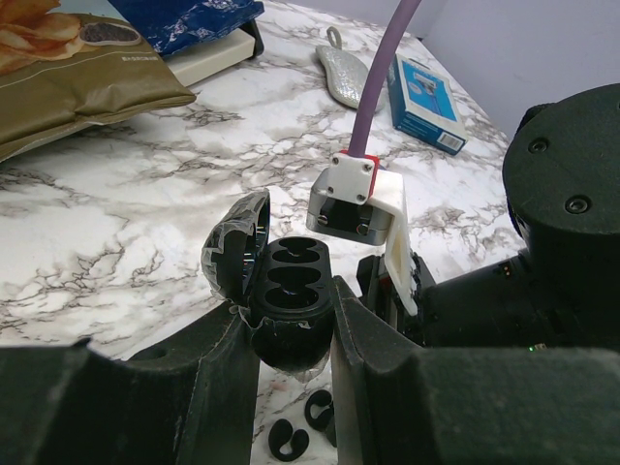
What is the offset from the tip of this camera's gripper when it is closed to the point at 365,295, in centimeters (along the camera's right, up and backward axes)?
(3.4, -1.2, -4.7)

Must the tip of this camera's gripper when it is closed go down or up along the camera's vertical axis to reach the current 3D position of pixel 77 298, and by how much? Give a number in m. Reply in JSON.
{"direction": "down", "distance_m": 0.022}

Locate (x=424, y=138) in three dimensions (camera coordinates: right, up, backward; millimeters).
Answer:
(168, 149, -568)

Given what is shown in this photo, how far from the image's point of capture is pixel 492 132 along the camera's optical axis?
2.345 ft

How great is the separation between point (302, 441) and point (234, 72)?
1.390 ft

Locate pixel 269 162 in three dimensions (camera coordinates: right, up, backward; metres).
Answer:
(-0.046, 0.080, -0.404)

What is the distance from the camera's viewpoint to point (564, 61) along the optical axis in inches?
26.36

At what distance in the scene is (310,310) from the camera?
0.344 ft

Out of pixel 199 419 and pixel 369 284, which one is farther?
pixel 369 284

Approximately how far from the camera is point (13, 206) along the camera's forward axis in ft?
0.867

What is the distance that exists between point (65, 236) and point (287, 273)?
218 mm

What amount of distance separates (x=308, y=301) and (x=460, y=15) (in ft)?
3.047

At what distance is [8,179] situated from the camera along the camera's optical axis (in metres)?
0.274

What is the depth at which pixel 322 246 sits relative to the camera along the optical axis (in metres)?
0.146

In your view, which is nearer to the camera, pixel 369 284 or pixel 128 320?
pixel 369 284

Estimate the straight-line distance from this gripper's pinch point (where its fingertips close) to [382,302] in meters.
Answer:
0.057

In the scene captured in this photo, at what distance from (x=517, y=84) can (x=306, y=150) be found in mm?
545

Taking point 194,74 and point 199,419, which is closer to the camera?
point 199,419

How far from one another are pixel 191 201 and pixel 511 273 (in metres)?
0.255

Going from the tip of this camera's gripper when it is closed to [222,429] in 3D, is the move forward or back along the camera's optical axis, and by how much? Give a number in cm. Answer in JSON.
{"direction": "back", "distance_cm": 7.4}

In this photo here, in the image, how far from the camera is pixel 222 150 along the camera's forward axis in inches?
15.10

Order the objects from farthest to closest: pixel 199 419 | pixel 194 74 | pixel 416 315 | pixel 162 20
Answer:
1. pixel 194 74
2. pixel 162 20
3. pixel 416 315
4. pixel 199 419

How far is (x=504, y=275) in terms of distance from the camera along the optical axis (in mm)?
182

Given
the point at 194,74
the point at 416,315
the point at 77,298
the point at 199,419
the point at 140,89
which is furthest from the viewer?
the point at 194,74

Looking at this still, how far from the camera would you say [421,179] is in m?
0.508

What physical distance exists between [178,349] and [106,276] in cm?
21.7

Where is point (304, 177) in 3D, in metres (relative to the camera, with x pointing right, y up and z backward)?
(-0.009, 0.064, -0.411)
